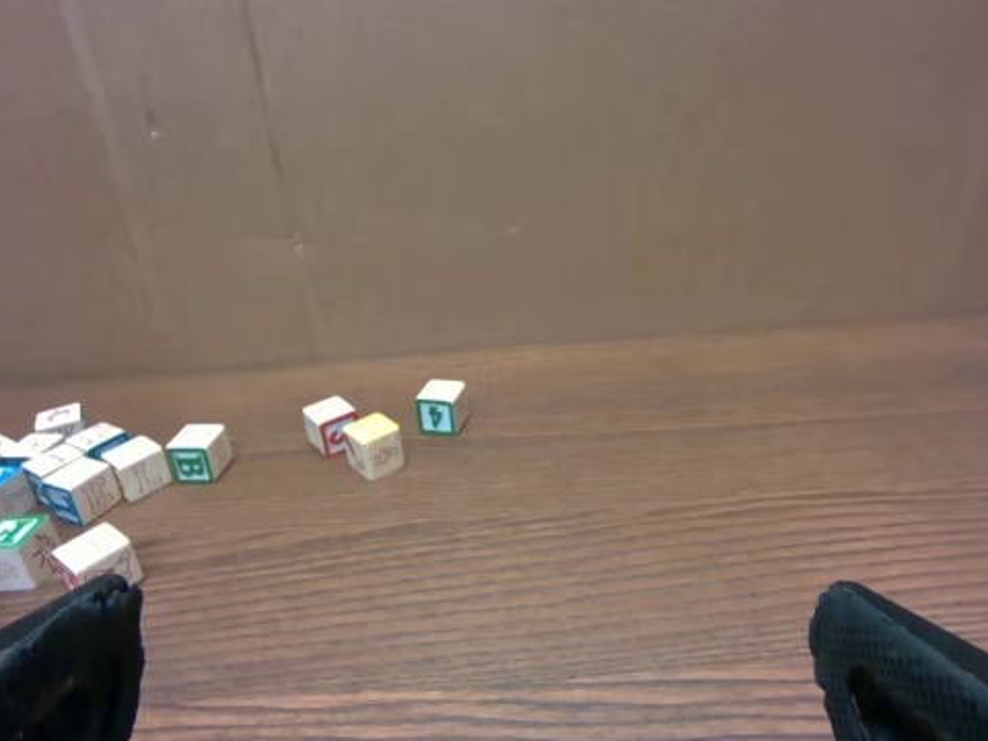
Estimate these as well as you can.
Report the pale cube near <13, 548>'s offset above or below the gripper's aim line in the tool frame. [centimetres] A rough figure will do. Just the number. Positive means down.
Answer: 18
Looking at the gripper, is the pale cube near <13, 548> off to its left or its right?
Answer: left
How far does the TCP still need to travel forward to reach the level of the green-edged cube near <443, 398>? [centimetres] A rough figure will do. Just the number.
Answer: 36
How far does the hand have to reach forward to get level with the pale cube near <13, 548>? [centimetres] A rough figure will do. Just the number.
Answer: 23
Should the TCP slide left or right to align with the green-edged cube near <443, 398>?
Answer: left
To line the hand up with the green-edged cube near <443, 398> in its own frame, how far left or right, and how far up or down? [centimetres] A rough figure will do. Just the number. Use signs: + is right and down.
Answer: [-4, 15]
